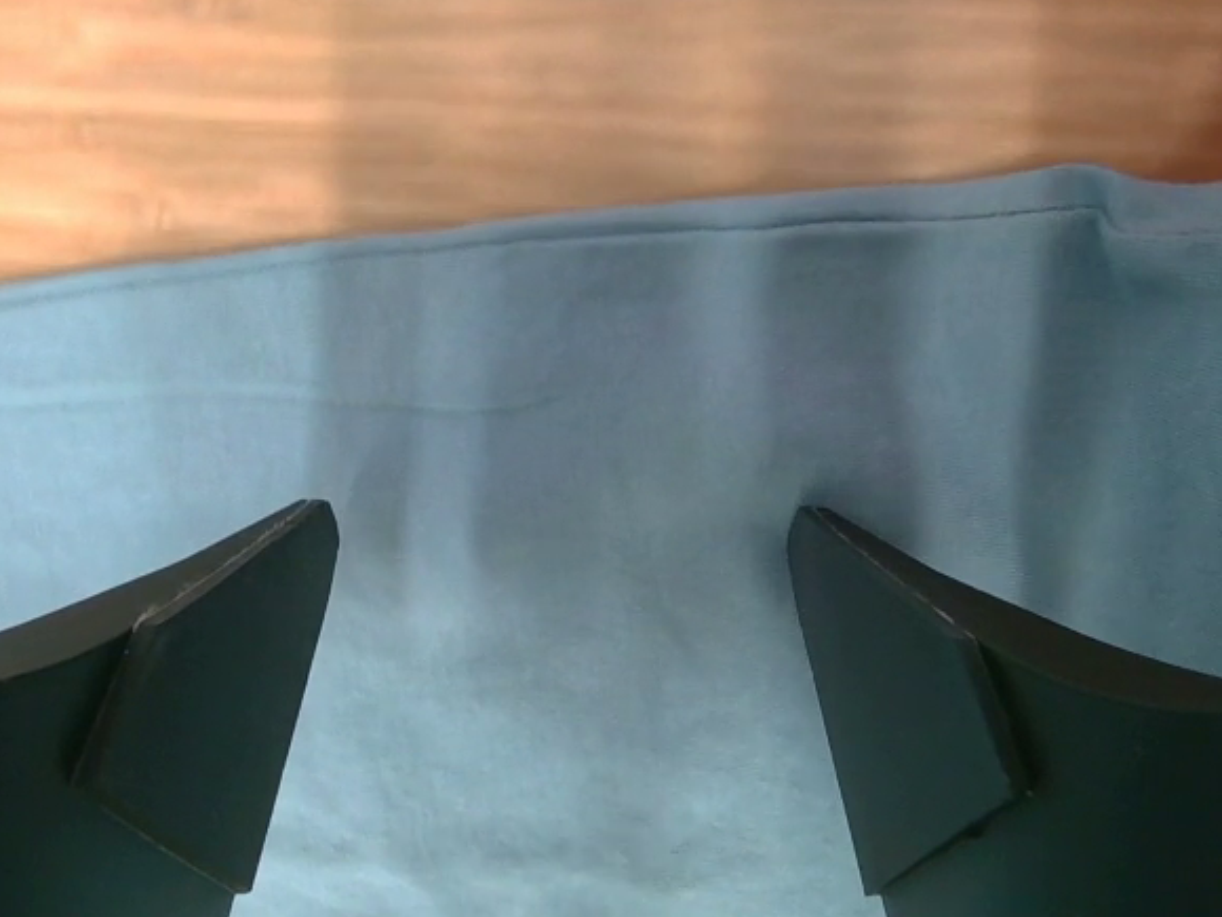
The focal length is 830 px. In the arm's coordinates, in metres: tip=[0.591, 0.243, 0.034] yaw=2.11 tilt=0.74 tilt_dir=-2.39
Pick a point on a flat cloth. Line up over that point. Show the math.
Flat cloth: at (569, 614)
Going straight down, the gripper lands at: (566, 509)
Offset right in the picture ~ 0.000 m
Offset up in the picture ~ -0.022 m
Picture right, in the arm's axes = (cos(yaw), sin(yaw)) = (cos(2.11), sin(2.11)) = (-0.513, 0.858)
Picture up, in the arm's axes = (-sin(yaw), cos(yaw)) = (-0.858, -0.513)
Move = offset right * picture right + offset up * picture up = 0.000 * (-0.513, 0.858) + (-0.022) * (-0.858, -0.513) = (0.019, 0.011) m
Target = tip + move = (0.591, 0.243) + (0.019, 0.011) = (0.610, 0.254) m
Distance to move = sqrt(0.019**2 + 0.011**2) = 0.022 m
Already lined up (within 0.02 m)? 0.022 >= 0.02, so no
